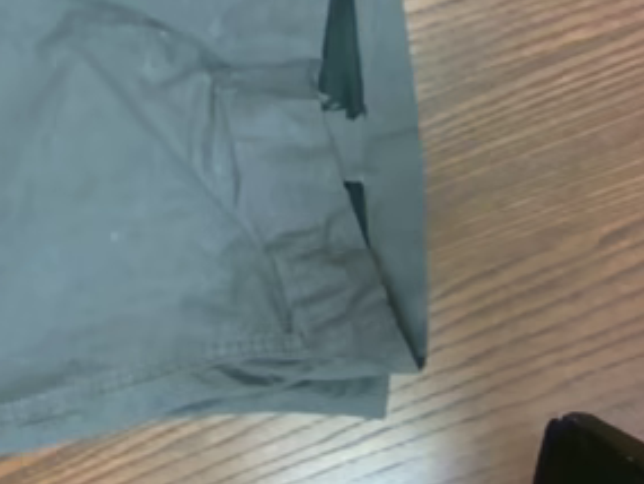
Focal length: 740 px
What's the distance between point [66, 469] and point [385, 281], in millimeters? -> I get 206 millimeters.
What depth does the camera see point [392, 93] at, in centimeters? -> Approximately 37.0 centimeters.
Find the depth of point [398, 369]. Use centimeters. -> It's 36.4 centimeters away.
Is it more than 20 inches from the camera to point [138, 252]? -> No.
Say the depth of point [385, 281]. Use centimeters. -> Point [385, 281] sits about 38.1 centimeters away.
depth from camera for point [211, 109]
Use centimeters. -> Close to 36.9 centimeters.
